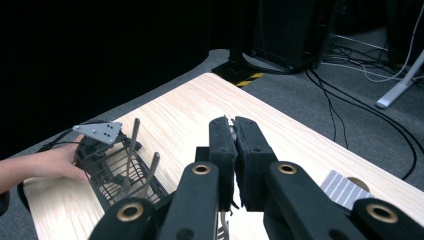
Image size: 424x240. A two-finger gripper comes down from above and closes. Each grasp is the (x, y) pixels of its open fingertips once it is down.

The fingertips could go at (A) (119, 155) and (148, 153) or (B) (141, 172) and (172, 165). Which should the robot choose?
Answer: B

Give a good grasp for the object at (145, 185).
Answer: [[142, 177], [168, 157]]

